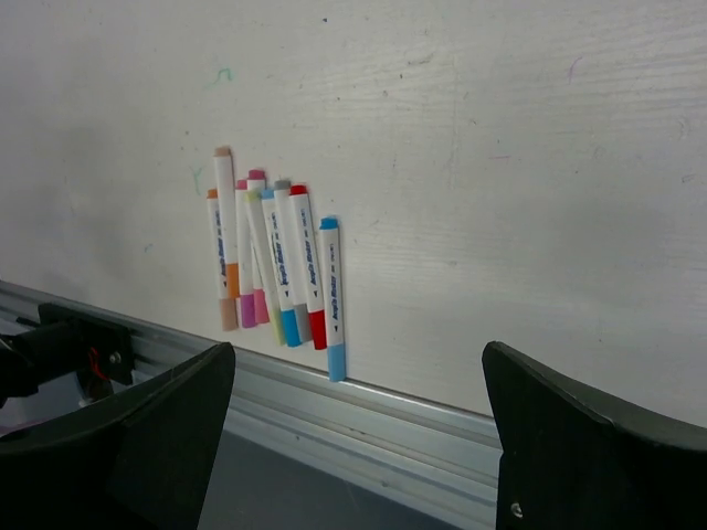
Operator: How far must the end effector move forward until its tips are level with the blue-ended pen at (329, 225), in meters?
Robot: 0.133 meters
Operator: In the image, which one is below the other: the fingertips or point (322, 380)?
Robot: point (322, 380)
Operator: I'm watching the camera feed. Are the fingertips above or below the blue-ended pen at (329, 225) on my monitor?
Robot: below
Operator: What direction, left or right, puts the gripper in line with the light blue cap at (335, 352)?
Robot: left
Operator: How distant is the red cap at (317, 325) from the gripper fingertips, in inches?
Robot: 7.1 inches
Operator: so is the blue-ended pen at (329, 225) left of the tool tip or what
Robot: yes
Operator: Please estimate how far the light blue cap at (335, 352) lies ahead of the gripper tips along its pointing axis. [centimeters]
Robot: 7.8 centimeters
